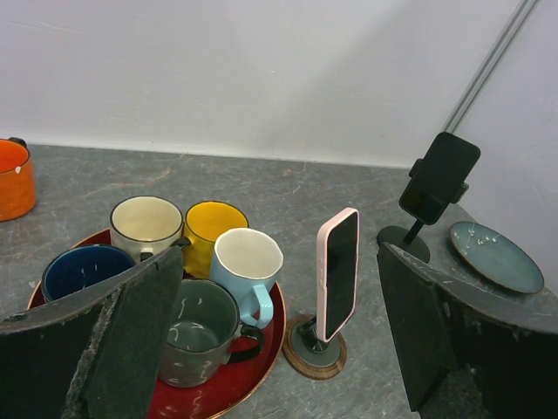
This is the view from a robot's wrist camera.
the phone stand at (318, 360) L/R of the jaws - Right.
the red tray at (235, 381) sideways correction - Left 5 centimetres.
the phone stand at (318, 360) offset from fingertips along pointing direction - 5 centimetres.
sensor-to-red tray distance - 39 centimetres.
